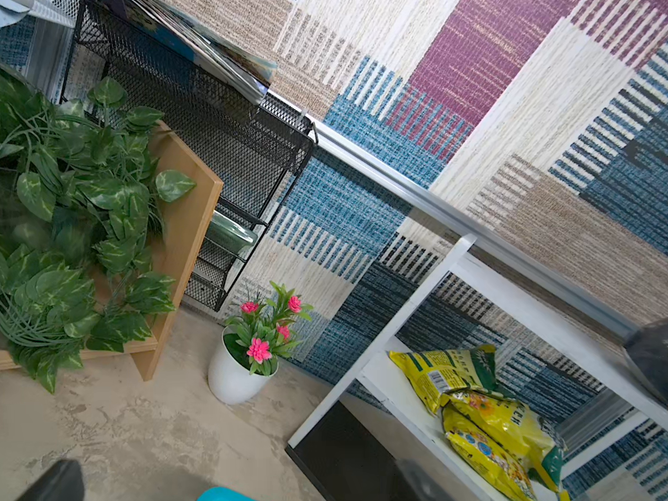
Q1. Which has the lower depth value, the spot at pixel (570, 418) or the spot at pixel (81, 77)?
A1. The spot at pixel (81, 77)

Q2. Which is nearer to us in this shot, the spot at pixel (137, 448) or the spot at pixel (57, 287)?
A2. The spot at pixel (57, 287)

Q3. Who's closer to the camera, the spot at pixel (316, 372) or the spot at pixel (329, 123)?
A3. The spot at pixel (329, 123)

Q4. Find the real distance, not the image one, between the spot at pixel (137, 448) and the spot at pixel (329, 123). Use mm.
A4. 530 millimetres

